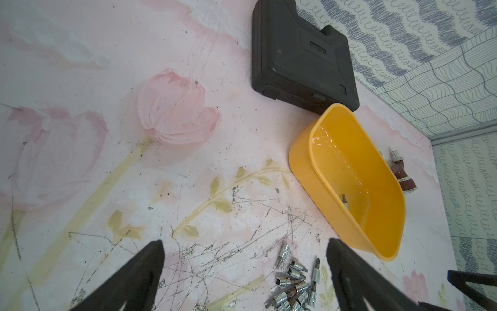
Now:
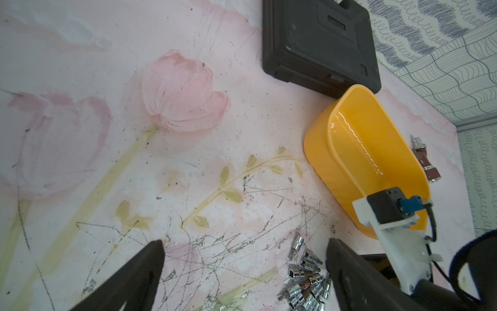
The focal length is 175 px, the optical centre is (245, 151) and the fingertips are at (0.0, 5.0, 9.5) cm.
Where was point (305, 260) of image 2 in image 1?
[291, 268]
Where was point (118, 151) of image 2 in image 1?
[113, 163]
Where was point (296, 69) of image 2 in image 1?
[282, 88]
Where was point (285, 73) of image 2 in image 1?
[272, 91]
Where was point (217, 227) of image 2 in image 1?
[207, 237]
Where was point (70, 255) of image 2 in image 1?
[61, 265]
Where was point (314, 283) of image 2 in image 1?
[300, 291]
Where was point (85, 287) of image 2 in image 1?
[74, 297]
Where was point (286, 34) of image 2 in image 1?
[273, 58]
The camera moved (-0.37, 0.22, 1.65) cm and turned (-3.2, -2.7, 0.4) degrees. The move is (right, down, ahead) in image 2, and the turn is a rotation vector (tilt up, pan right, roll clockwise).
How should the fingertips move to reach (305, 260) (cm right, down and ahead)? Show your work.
Match in image 1: (291, 268)
Lens distortion: small
With the camera's turn undone = (291, 268) rotated by (3.2, 2.7, -0.4) degrees = (299, 255)
Shift in x = 299 - 305 = -6 px, too small to triangulate
Estimated depth ≈ 24.8 cm
Right of the camera ≈ 8.5 cm
Down from the camera ≈ 14.4 cm
From the fingertips = (right, down, depth) - fingertips = (8.5, 14.4, 24.8) - (0.0, 5.0, 9.5) = (8.5, 9.4, 15.3) cm
Between the fingers? no
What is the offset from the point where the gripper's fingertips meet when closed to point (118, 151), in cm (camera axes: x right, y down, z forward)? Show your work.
Match in image 1: (113, 163)
Lens distortion: small
With the camera's turn undone = (113, 163) rotated by (3.2, 2.7, -0.4) degrees = (126, 154)
Shift in x = 126 - 118 = 8 px, too small to triangulate
Estimated depth ≈ 18.7 cm
Right of the camera = (x - centre x) · depth / focal length = (118 - 245) · 18.7 / 175 = -13.6 cm
Down from the camera = (y - centre y) · depth / focal length = (151 - 151) · 18.7 / 175 = 0.0 cm
From the fingertips = (right, down, depth) - fingertips = (-13.6, 0.0, 18.7) - (0.0, 5.0, 9.5) = (-13.6, -5.0, 9.2) cm
Between the fingers? no
